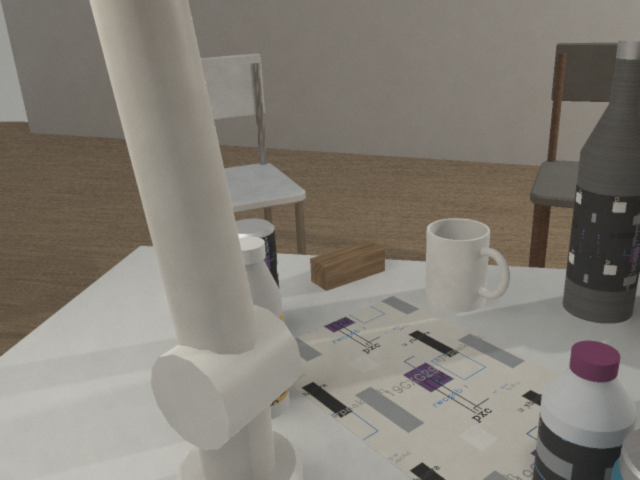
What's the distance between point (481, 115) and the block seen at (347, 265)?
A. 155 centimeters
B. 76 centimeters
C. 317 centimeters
C
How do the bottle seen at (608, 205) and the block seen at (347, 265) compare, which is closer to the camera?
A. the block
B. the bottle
B
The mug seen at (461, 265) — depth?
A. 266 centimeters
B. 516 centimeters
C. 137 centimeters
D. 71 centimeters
D
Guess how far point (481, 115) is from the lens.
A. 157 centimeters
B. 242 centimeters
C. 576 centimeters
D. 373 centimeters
D
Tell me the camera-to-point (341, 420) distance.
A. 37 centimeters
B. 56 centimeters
B
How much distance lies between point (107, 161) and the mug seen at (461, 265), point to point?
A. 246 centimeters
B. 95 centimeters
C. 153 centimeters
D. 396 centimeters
D
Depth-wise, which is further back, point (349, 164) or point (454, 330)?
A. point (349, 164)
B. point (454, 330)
A
